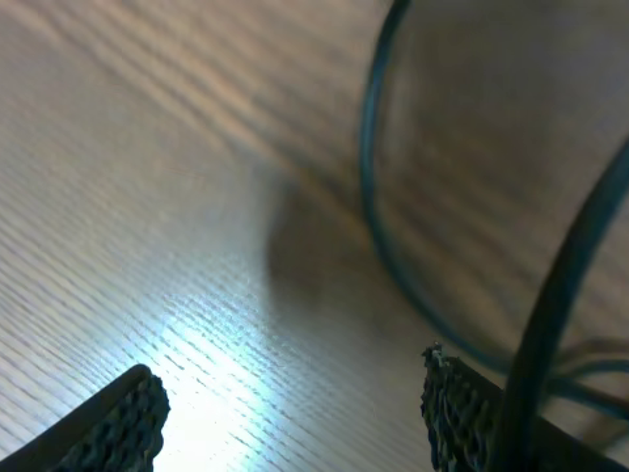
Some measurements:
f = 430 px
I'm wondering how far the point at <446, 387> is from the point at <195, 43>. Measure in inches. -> approx 6.0 in
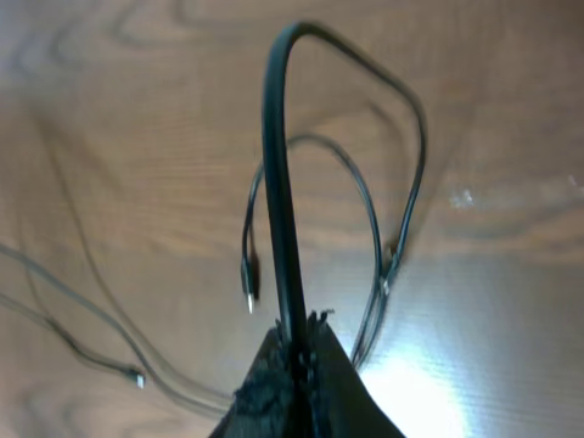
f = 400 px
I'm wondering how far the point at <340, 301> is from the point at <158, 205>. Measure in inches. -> approx 8.6 in
